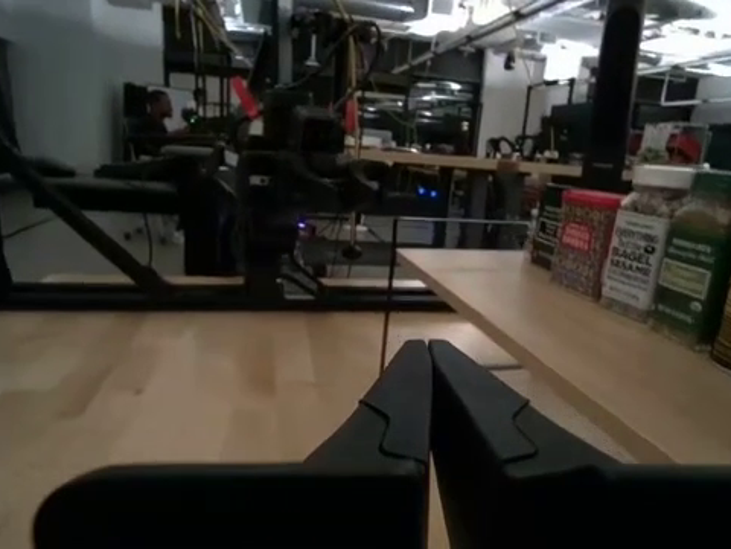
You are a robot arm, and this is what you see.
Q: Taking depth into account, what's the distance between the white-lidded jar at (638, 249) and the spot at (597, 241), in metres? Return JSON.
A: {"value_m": 0.04}
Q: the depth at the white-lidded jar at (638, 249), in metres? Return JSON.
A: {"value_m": 0.34}
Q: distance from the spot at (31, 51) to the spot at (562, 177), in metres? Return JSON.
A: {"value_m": 4.46}
